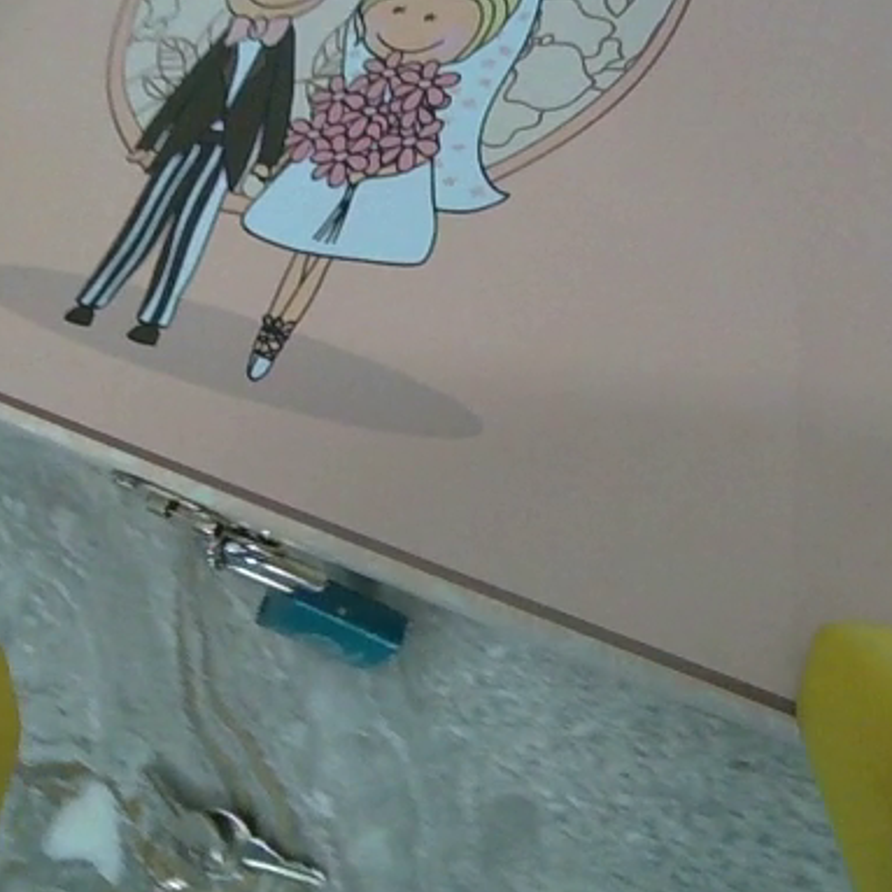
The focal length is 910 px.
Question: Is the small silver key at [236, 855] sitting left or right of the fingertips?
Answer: Left.

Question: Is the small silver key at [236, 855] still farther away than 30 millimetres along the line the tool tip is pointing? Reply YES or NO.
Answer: YES.

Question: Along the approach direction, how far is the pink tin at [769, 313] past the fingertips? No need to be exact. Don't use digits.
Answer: Forty-two millimetres.

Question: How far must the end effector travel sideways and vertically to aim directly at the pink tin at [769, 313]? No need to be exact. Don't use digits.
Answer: Right by forty-nine millimetres, up by twenty-three millimetres.

